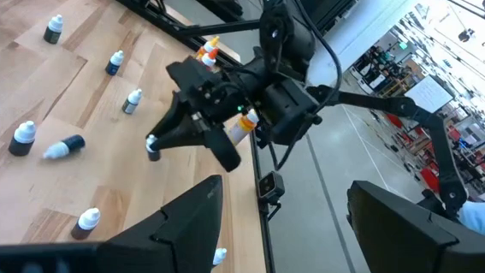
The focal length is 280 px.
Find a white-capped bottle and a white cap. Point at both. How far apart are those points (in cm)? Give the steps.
White-capped bottle: at (134, 97), depth ≈ 43.6 cm
White cap: at (88, 220), depth ≈ 27.8 cm
Gap in the image plane ≈ 15.0 cm
Depth gap = 43.6 − 27.8 = 15.8 cm
Straight-line distance = √(gap in the image plane² + depth gap²) = √(15.0² + 15.8²) = 21.8 cm
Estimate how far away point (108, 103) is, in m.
0.433
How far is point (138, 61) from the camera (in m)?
0.548
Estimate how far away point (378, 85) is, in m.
4.780
